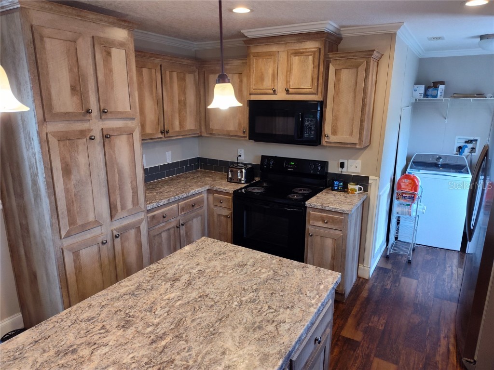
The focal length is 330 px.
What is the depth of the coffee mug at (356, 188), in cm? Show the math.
Opposite edges: (347, 188), (363, 188)
Physical size ≈ 15.4 cm
Size in the image = 363 − 347 = 16 px
Depth = focal length × physical size / size in the image = 330 × 15.4 / 16 = 317.6 cm
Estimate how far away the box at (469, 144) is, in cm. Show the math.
Opposite edges: (454, 145), (478, 145)
Physical size ≈ 32.9 cm
Size in the image = 478 − 454 = 24 px
Depth = focal length × physical size / size in the image = 330 × 32.9 / 24 = 452.4 cm
